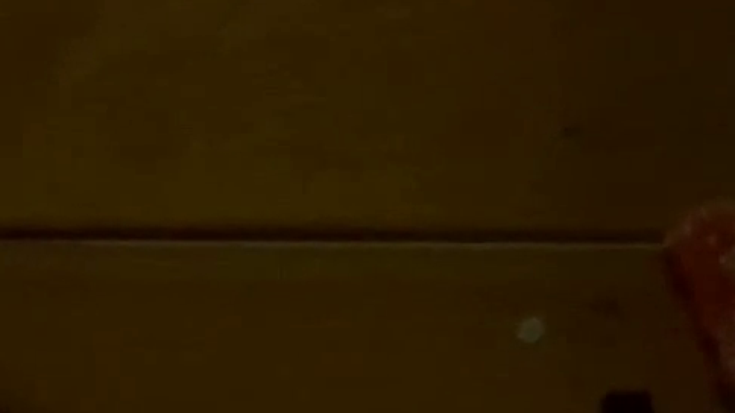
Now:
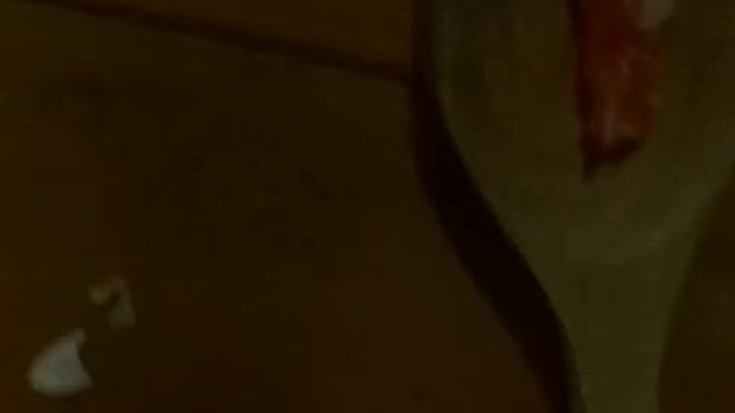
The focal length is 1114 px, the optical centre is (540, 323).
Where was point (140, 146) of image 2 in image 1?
[661, 350]
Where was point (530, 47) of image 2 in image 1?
out of view
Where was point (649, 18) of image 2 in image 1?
out of view
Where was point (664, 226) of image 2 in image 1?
out of view
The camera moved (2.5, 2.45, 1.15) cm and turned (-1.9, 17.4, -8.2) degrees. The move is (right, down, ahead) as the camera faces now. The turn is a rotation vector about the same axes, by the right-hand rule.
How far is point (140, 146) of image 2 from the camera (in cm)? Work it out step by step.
In image 1: (661, 350)
Lens distortion: small
Corrected for the turn = (661, 350) rotated by (1.9, -17.4, 8.2) degrees = (318, 306)
Parallax in x = 318 - 140 = 178 px
Pixels from centre = 318 - 540 = -222 px
Depth = (focal length * move right - pixels from centre * move ahead) / parallax = (1114 * 2.5 - (-222) * 1.15) / 178 = (2785 - (-255.3)) / 178 = 3040.3 / 178 = 17.1 cm
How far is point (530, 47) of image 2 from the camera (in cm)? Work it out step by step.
In image 1: out of view, so can't triangulate
Estimated depth: about 17.5 cm
